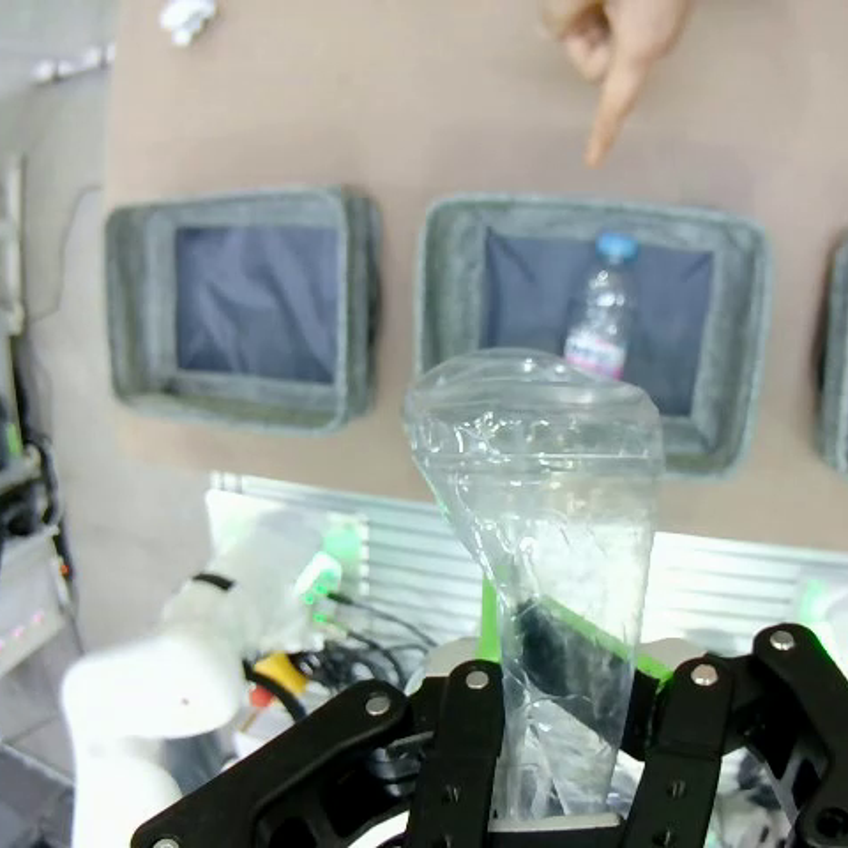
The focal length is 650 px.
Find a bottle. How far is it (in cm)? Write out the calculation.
Position in the image: (594, 343)
Endpoints: (582, 297), (633, 310)
Apparent size = sqrt((633 - 582)^2 + (310 - 297)^2) = 53 px
True size: about 4.6 cm
Distance = focal length * true size / apparent size = 650 * 4.6 / 53 = 56.4 cm
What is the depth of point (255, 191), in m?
0.520
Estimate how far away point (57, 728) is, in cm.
248.3
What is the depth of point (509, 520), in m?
0.119
